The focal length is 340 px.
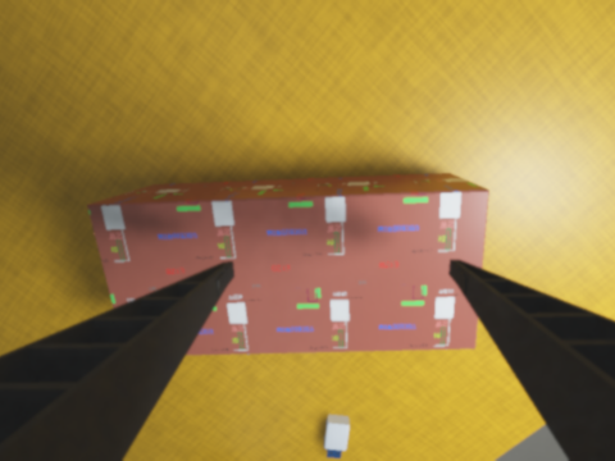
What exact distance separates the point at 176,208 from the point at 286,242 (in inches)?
2.22

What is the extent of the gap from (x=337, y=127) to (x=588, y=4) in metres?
0.16

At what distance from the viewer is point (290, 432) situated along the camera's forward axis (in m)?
0.29

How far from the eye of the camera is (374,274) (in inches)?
6.82

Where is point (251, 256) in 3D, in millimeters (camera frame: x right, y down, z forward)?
(-28, 13, 177)

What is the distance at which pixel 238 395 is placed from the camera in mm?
285

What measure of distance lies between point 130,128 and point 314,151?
12.0cm

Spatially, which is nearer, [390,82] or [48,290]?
[390,82]

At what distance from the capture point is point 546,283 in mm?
231

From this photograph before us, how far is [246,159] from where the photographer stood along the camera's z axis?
228mm

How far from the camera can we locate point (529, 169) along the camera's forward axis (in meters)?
0.21

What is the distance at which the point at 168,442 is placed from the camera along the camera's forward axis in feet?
1.01

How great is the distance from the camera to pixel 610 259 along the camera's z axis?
221 mm

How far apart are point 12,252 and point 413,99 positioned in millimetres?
300

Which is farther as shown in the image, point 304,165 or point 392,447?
point 392,447

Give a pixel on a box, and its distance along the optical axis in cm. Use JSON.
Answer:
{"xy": [306, 259], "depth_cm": 17.5}

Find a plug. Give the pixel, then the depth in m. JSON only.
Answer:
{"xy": [336, 436], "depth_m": 0.276}

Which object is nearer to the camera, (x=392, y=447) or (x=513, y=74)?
(x=513, y=74)

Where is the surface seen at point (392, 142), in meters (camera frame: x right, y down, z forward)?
(0.055, -0.057, 0.215)
